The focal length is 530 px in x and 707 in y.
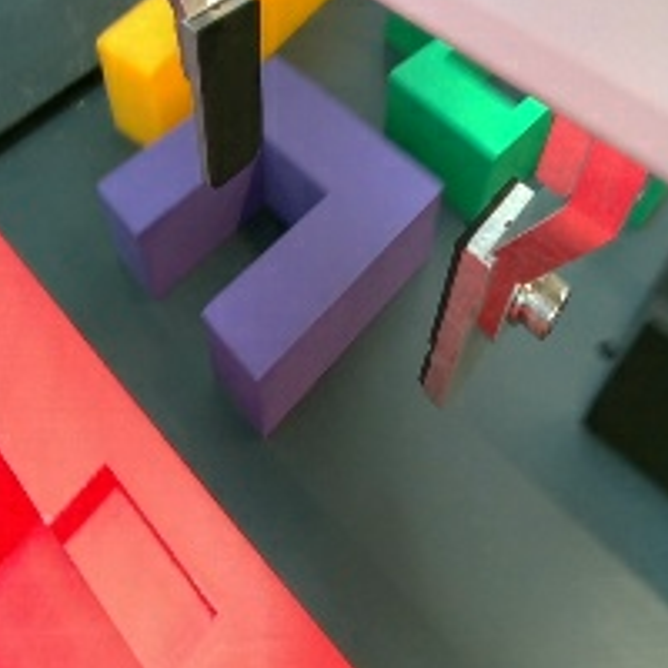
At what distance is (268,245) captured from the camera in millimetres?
236

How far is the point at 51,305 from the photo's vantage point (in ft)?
0.479

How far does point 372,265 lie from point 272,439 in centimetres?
6.1

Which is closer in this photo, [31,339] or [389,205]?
[31,339]

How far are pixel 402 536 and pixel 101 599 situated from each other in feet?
0.320

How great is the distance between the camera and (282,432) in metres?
0.193

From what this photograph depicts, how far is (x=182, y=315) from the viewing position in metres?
0.215

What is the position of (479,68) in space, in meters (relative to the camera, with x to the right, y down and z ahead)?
(0.079, -0.109, 0.295)

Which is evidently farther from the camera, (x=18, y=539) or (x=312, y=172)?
(x=312, y=172)

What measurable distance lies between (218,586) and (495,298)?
7.7 cm

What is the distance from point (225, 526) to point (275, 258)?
0.091 m

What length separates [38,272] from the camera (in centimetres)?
22.2

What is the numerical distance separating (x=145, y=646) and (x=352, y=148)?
16.3cm

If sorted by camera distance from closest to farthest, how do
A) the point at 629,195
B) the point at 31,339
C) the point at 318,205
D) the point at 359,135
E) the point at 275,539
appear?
the point at 629,195, the point at 31,339, the point at 275,539, the point at 318,205, the point at 359,135

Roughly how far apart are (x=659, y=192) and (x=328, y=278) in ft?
0.519

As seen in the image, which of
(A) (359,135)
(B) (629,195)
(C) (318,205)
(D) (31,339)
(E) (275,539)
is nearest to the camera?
(B) (629,195)

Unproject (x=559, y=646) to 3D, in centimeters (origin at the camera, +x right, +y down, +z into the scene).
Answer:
(7.0, 7.3, 16.4)

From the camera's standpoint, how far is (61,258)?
0.742ft

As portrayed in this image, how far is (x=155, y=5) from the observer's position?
10.03 inches

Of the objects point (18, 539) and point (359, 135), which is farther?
point (359, 135)

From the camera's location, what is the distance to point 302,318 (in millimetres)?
180

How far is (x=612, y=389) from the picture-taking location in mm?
185

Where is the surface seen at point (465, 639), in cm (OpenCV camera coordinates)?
(4.1, 7.1, 16.3)
